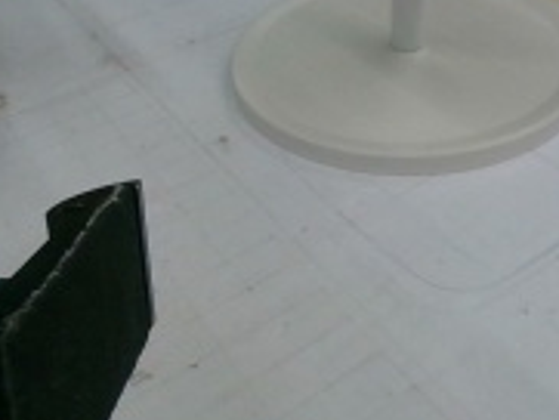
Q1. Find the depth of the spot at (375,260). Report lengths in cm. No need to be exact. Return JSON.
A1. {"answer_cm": 28}

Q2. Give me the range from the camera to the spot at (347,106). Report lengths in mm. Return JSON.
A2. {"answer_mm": 348}

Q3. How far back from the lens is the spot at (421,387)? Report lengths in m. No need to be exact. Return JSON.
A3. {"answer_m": 0.24}

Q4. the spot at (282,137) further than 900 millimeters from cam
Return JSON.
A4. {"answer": false}

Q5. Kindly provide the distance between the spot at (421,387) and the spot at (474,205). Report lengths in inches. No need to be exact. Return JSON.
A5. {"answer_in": 4}

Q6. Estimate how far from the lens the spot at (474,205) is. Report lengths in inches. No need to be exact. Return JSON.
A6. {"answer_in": 12}

